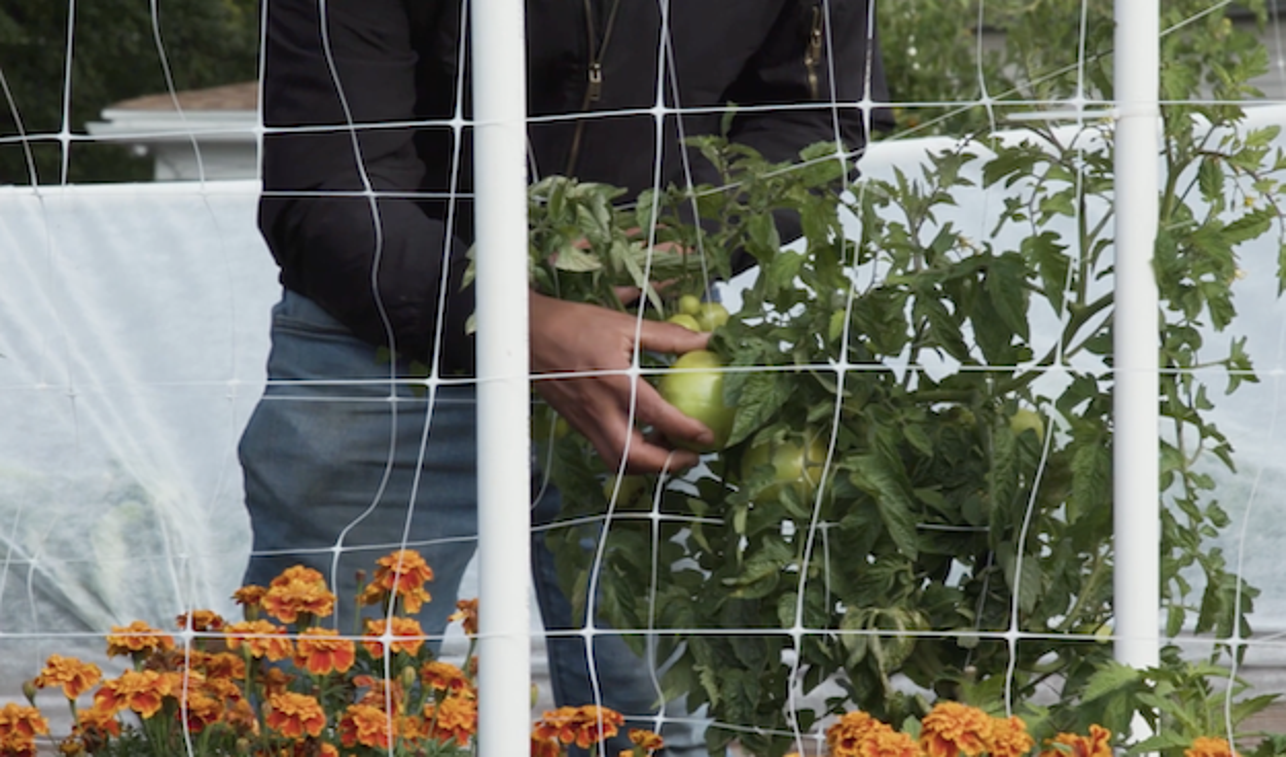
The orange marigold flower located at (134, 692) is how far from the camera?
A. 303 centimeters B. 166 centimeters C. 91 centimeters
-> B
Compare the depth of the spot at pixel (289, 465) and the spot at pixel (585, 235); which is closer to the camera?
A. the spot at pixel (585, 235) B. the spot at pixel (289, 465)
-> A
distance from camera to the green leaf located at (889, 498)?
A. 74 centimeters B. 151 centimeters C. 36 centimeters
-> B
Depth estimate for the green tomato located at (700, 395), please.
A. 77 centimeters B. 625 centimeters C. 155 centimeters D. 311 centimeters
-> C
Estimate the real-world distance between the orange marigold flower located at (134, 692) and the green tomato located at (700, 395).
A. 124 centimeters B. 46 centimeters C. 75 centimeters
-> B
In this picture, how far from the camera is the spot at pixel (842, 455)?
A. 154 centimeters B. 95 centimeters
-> A
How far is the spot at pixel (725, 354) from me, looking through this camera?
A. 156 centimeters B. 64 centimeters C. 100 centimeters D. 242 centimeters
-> A
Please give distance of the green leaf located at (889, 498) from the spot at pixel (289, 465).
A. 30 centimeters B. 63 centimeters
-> B
